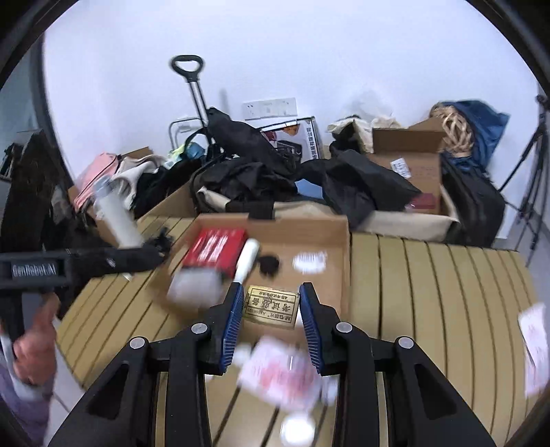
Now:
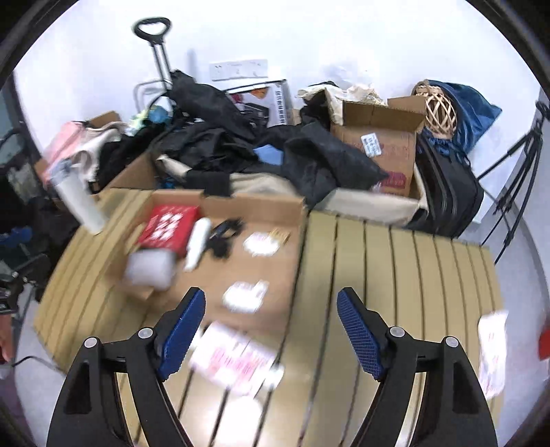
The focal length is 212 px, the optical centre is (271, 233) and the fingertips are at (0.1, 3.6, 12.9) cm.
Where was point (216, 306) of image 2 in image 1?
[266, 322]
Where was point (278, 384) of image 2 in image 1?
[334, 398]
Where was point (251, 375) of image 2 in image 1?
[306, 389]
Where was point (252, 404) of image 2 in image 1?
[305, 422]
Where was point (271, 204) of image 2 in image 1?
[317, 224]
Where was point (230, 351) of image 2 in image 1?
[283, 366]
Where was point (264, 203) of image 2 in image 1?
[310, 224]
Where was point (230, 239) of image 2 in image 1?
[277, 259]
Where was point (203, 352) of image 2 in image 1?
[252, 369]
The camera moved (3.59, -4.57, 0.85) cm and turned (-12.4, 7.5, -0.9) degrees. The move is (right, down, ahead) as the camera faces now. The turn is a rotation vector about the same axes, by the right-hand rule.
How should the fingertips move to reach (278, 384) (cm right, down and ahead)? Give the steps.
Match in image 1: (334, 398)
Lens distortion: too large to triangulate
Estimated depth ≈ 23.8 cm
Right of the camera ≈ 0.9 cm
Down from the camera ≈ 20.8 cm
Offset = (right, down, depth) − fingertips = (0.9, 20.8, 23.8) − (0.1, 3.6, 12.9) = (0.8, 17.2, 10.9) cm
Between the fingers? no
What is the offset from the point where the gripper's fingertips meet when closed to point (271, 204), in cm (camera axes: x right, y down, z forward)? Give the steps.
Match in image 1: (317, 224)
Lens distortion: small
Corrected for the turn = (317, 224) rotated by (12.4, -7.5, 0.9) degrees = (290, 178)
Disparity in y = 178 − 204 = -26 px
Pixels from centre = 178 − 233 = -55 px
Depth = (focal length × move down − pixels from centre × move ahead) ÷ disparity = (212 × (-4.57) − (-55) × 0.85) ÷ (-26) = (-968.84 − (-46.75)) ÷ (-26) = -922.09 ÷ (-26) = 35.5 cm
Right of the camera = (x − centre x) × depth ÷ focal length = (271 − 271) × 35.5 ÷ 212 = 0.0 cm
Down from the camera = (y − centre y) × depth ÷ focal length = (204 − 233) × 35.5 ÷ 212 = -4.9 cm
Offset = (right, down, depth) − fingertips = (0.0, -4.9, 35.5) − (0.1, 3.6, 12.9) = (-0.1, -8.5, 22.6) cm
Between the fingers? no
